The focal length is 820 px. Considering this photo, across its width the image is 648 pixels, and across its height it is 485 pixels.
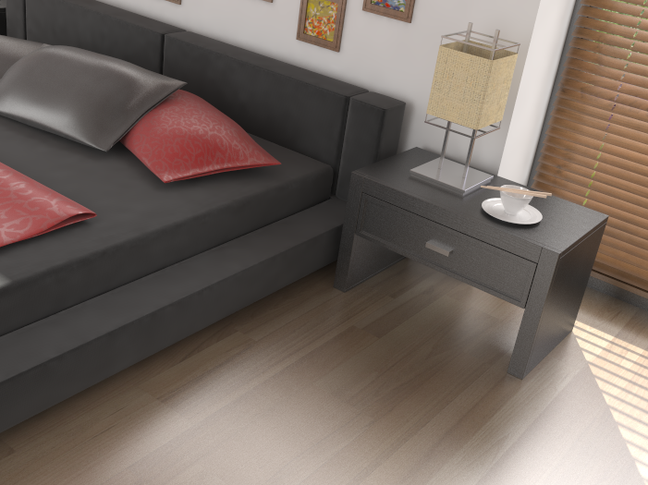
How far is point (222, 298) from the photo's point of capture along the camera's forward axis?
7.75ft

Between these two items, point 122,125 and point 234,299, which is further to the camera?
point 122,125

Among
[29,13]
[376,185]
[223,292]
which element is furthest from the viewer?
[29,13]

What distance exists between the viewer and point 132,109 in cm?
279

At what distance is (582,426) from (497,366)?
0.31m

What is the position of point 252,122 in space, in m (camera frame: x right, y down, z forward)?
(-0.27, -0.46, 3.12)

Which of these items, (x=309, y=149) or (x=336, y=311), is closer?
(x=336, y=311)

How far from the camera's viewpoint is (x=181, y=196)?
252 centimetres

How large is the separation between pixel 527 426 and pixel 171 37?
2030 millimetres

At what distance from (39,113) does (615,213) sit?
2.02 meters

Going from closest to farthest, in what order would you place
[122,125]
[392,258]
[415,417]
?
[415,417]
[122,125]
[392,258]

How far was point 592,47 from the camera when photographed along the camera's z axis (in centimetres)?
275

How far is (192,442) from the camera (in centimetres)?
199

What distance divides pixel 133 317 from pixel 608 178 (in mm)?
1699

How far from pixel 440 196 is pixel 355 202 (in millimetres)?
278

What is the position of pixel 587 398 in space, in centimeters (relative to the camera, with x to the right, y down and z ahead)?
(76, 45, 239)

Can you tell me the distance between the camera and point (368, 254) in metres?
2.79

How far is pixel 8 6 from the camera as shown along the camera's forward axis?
3843 millimetres

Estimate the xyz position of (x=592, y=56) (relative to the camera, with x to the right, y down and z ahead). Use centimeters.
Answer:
(90, -62, 276)

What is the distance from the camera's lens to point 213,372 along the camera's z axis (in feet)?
7.41

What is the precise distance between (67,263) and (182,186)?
0.61m

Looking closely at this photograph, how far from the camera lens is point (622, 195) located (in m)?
2.83

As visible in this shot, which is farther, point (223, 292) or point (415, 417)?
point (223, 292)
